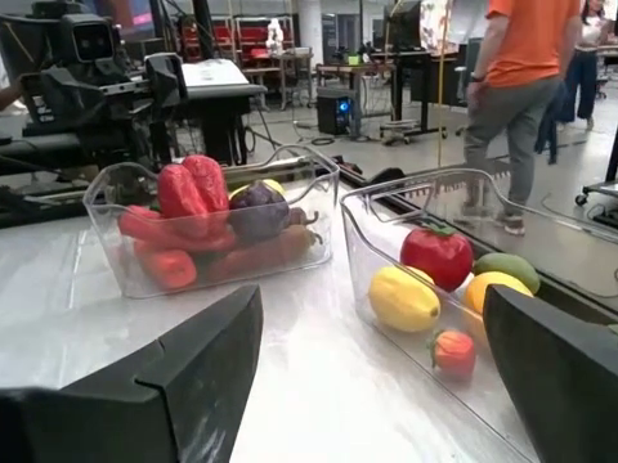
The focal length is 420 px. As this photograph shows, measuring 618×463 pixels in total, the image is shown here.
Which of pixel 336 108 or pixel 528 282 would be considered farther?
pixel 336 108

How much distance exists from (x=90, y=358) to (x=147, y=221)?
0.132 meters

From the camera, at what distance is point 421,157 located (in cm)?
388.7

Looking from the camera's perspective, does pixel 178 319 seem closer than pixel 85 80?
Yes

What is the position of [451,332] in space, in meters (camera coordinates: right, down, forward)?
(0.109, 0.077, 0.314)

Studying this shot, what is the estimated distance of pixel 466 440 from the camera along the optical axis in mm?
266

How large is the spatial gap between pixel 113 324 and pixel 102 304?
0.045 m

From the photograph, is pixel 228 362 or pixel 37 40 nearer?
pixel 228 362

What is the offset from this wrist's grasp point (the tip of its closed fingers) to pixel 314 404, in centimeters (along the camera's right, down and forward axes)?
(-1.2, 10.8, 20.0)

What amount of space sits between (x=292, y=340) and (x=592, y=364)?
12.83 inches

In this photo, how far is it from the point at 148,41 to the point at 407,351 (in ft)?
3.168

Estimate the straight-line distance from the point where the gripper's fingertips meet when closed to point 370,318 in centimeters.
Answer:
29.0

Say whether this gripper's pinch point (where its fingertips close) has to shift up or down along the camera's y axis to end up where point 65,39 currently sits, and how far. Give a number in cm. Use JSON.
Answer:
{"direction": "up", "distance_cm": 25.3}

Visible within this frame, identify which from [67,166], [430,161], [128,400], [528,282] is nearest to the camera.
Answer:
[128,400]

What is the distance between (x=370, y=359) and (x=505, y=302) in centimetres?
26.7

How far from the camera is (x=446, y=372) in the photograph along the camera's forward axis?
31.9cm

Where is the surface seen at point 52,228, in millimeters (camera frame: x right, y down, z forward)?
(-377, -5, 635)

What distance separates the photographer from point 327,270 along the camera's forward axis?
0.482 m

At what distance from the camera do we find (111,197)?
1.634ft

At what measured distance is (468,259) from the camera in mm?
402

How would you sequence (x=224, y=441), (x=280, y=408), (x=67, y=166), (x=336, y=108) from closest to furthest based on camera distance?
(x=224, y=441)
(x=280, y=408)
(x=67, y=166)
(x=336, y=108)

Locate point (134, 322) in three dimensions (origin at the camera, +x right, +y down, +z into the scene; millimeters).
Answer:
(-169, 88, 416)

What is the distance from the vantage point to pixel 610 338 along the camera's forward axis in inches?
2.80

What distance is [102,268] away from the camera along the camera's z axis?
515 mm

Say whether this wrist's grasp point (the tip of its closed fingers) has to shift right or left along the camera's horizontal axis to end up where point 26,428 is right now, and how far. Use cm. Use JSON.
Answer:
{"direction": "left", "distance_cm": 4.2}

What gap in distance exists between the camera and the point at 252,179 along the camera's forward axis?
0.781m

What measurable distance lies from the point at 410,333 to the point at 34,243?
519 mm
